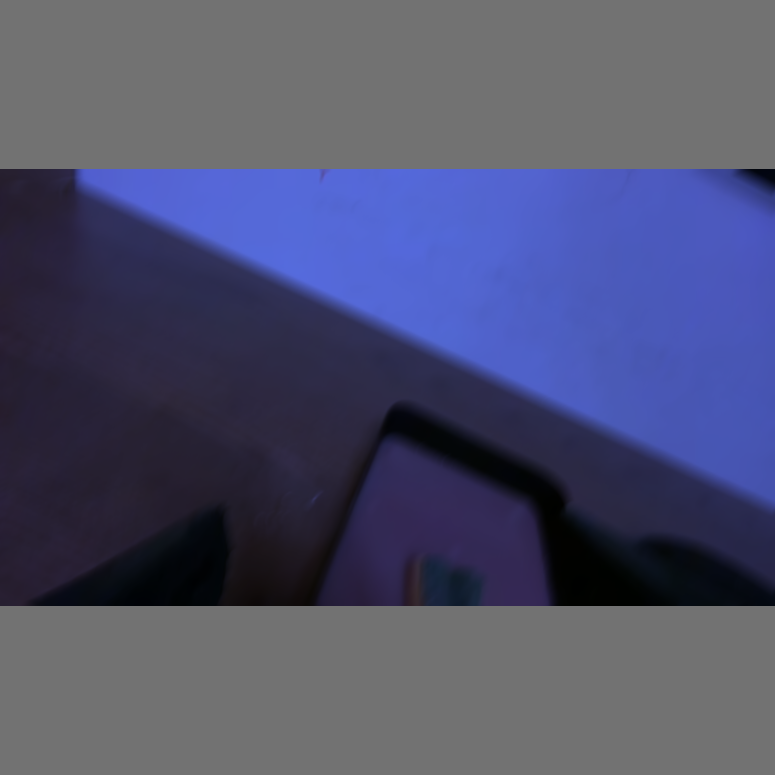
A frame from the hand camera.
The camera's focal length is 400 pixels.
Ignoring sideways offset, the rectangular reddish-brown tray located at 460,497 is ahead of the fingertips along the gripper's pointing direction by 8.3 in.
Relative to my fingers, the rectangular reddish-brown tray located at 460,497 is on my right.
